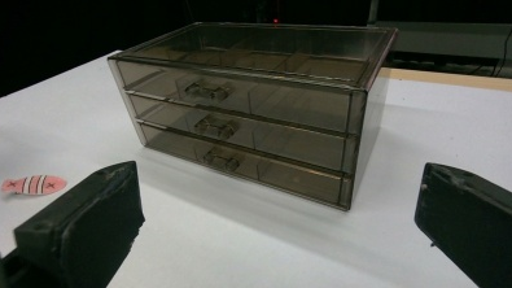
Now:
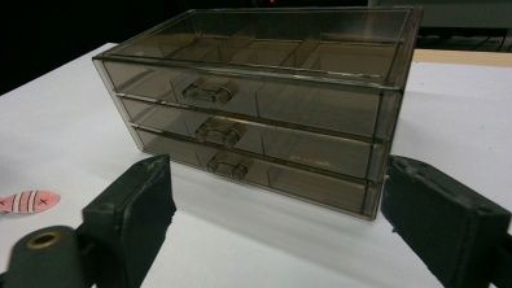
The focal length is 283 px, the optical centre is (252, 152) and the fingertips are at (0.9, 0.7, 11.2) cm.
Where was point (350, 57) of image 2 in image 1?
[334, 68]
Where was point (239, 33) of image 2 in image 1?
[238, 43]
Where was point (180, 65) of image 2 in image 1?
[185, 66]
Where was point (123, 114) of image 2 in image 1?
[130, 111]
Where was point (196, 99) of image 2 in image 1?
[196, 96]
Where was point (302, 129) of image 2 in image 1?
[286, 124]
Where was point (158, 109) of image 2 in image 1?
[164, 107]
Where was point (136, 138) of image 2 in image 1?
[140, 133]
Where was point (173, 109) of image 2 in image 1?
[177, 107]
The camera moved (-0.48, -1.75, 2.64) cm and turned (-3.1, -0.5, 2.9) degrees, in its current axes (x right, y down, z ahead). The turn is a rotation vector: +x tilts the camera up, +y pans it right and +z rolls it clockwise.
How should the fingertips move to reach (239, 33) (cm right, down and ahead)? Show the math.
Match in image 1: (238, 43)
Lens distortion: small
Without the rotation = (238, 43) rotated by (3.1, 0.5, -2.9) degrees = (234, 26)
Parallax in y = 26 - 33 = -7 px, too small to triangulate
Depth: about 30.0 cm
Right of the camera = (x - centre x) * depth / focal length = (239 - 252) * 30.0 / 283 = -1.4 cm
Down from the camera = (y - centre y) * depth / focal length = (33 - 152) * 30.0 / 283 = -12.6 cm
From the fingertips = (right, down, depth) - fingertips = (-1.4, -12.6, 30.0) - (0.9, 0.7, 11.2) = (-2.3, -13.3, 18.8) cm
If I closed now, would that point be between the fingertips? no
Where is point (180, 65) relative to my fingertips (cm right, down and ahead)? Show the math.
Match in image 1: (185, 66)
Lens distortion: small
Without the rotation = (185, 66) rotated by (3.1, 0.5, -2.9) degrees = (182, 53)
Parallax in y = 53 - 65 = -12 px
Pixels from centre = 53 - 152 = -99 px
Depth = (focal length * move down - pixels from centre * move ahead) / parallax = (283 * (-1.75) - (-99) * 2.64) / (-12) = (-495.25 - (-261.36)) / (-12) = -233.89 / (-12) = 19.5 cm
Right of the camera = (x - centre x) * depth / focal length = (180 - 252) * 19.5 / 283 = -5.0 cm
Down from the camera = (y - centre y) * depth / focal length = (65 - 152) * 19.5 / 283 = -6.0 cm
From the fingertips = (right, down, depth) - fingertips = (-5.0, -6.0, 19.5) - (0.9, 0.7, 11.2) = (-5.9, -6.7, 8.3) cm
If I closed now, would that point be between the fingertips? no
